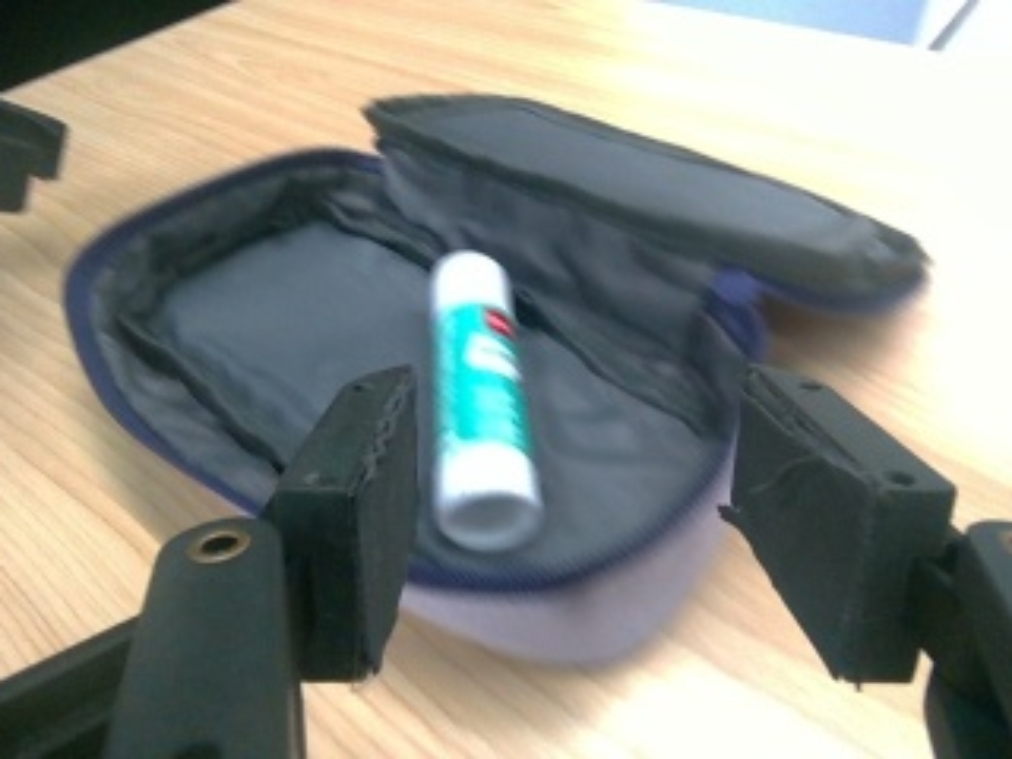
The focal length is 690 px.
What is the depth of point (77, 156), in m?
0.366
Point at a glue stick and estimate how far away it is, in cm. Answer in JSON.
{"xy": [485, 491], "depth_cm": 16.4}
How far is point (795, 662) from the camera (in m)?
0.162
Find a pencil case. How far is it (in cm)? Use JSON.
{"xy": [248, 292], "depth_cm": 25.7}
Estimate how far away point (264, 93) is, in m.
0.404
